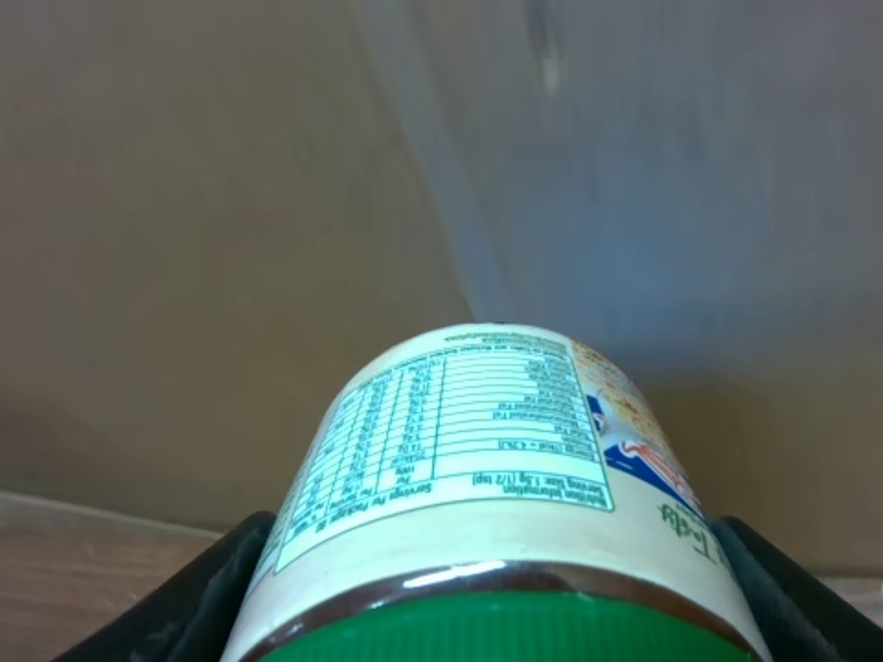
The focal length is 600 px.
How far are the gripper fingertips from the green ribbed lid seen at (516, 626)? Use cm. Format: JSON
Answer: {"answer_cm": 3.8}
